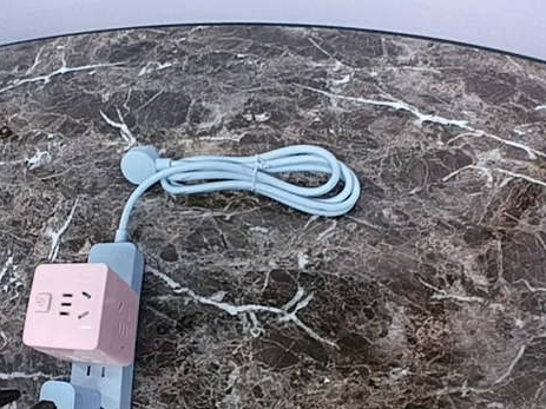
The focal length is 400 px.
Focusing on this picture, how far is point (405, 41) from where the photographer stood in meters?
0.478

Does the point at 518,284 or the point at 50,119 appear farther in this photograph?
the point at 50,119

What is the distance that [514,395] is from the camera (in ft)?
0.858

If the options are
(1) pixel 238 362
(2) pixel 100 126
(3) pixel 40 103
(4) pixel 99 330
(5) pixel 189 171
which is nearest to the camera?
(4) pixel 99 330

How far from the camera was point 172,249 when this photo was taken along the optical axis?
34.4 cm

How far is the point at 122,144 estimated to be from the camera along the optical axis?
16.23 inches

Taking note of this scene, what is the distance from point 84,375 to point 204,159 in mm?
213

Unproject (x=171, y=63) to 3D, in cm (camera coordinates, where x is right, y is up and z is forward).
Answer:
(-12.4, 17.9, 47.7)

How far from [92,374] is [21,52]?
54.7cm

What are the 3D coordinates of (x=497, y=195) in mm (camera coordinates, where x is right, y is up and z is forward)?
(220, 11, 357)

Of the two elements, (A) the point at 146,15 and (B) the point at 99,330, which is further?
(A) the point at 146,15

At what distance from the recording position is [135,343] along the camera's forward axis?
27.6 cm

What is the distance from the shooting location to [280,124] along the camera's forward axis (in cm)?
41.1

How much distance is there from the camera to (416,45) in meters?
0.474

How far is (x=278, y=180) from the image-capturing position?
0.351 m

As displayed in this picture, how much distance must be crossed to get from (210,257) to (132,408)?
0.142 m

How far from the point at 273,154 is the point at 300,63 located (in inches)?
6.67

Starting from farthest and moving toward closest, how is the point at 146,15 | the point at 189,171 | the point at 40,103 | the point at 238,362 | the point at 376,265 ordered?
1. the point at 146,15
2. the point at 40,103
3. the point at 189,171
4. the point at 376,265
5. the point at 238,362

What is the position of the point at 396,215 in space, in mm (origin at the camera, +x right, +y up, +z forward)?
(111, -9, 350)

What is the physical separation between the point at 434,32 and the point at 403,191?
282 millimetres

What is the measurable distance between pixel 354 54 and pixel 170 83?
8.83 inches

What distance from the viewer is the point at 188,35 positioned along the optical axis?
1.660 feet

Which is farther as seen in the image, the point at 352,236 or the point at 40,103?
the point at 40,103
